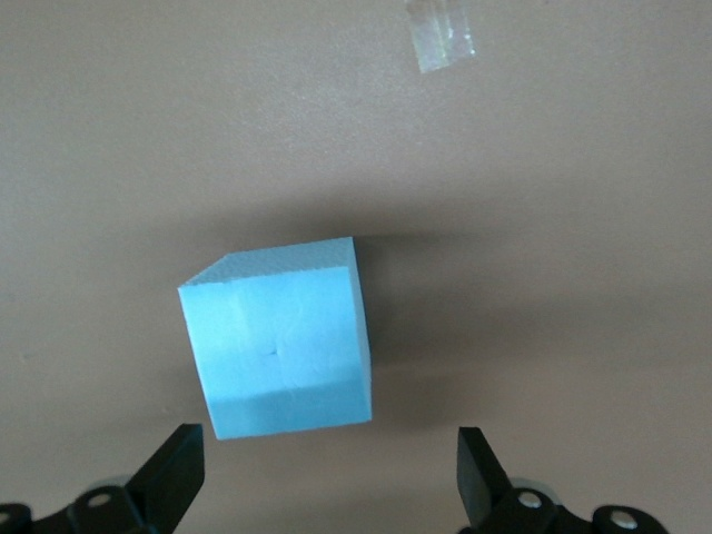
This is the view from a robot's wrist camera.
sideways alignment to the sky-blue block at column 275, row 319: 20 mm left
